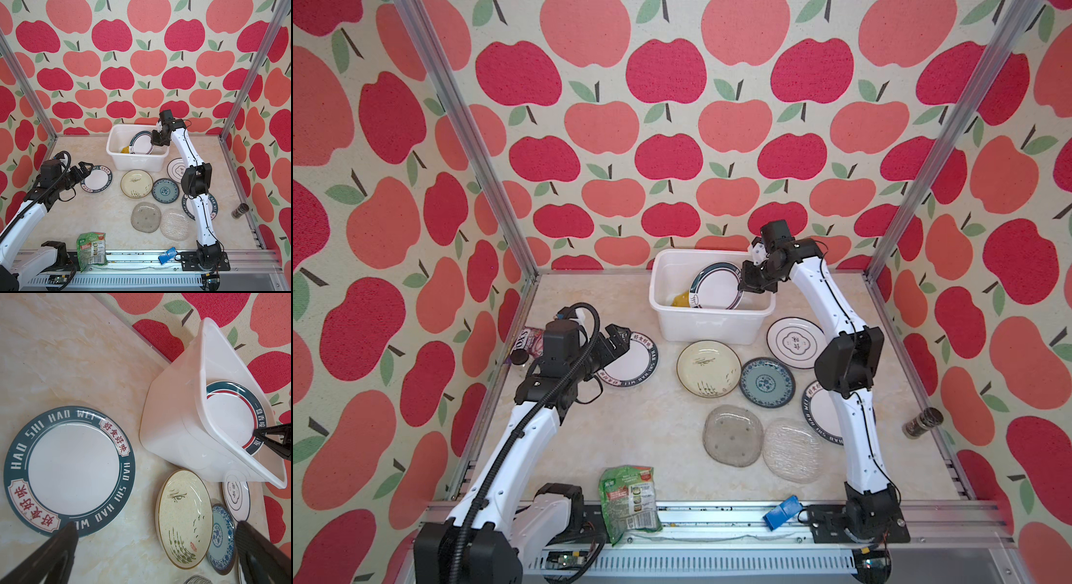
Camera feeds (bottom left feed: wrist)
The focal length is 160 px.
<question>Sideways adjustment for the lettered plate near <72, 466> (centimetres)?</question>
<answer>12.9 cm left</answer>
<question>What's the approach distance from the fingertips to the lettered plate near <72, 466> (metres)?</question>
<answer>Around 0.139 m</answer>
